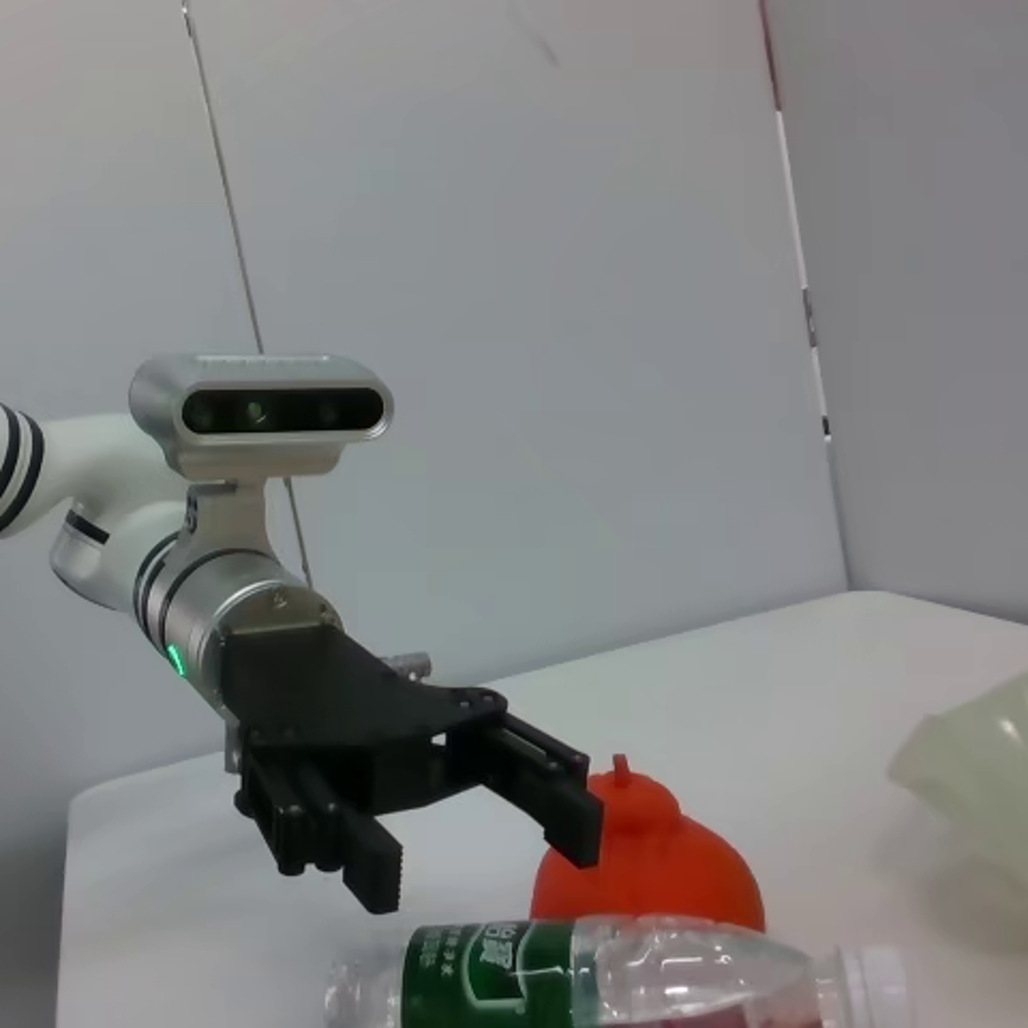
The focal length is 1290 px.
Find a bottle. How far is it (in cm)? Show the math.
Pixel: (664, 973)
Opposite edges: (335, 972), (902, 972)
Size in the image = 902 − 335 = 567 px
Actual size ≈ 17.6 cm
Depth = focal length × actual size ÷ size in the image = 1290 × 17.6 ÷ 567 = 40.0 cm
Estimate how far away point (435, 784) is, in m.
0.43
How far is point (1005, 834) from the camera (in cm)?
49.0
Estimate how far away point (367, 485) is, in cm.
90.0
